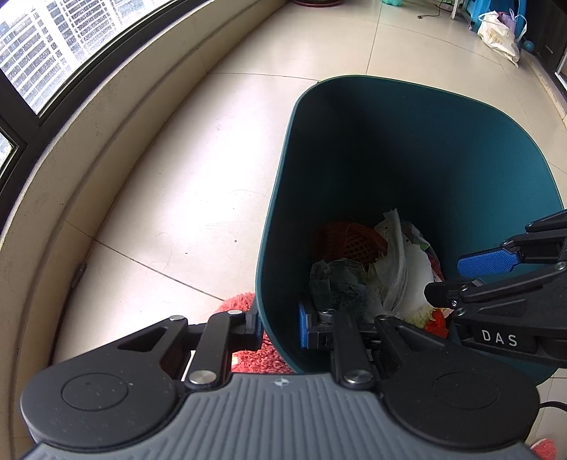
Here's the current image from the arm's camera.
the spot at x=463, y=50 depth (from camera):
0.706 m
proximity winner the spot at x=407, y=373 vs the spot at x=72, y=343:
the spot at x=407, y=373
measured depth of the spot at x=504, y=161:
0.176 m
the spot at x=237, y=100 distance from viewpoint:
0.616 m
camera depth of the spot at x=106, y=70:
0.408 m
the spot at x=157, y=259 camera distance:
0.462 m
